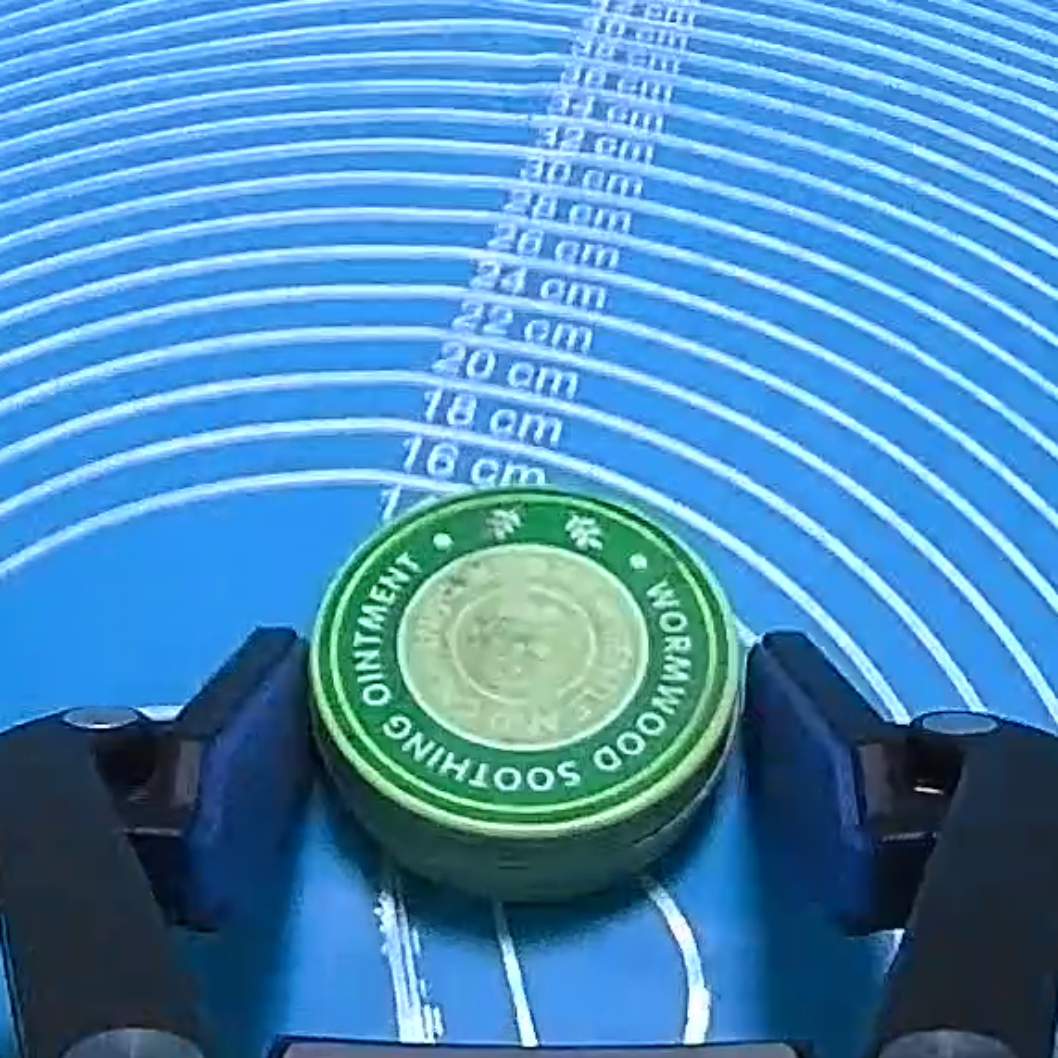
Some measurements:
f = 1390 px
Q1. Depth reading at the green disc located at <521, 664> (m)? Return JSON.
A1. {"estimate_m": 0.135}

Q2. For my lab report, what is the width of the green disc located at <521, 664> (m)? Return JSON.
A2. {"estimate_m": 0.042}

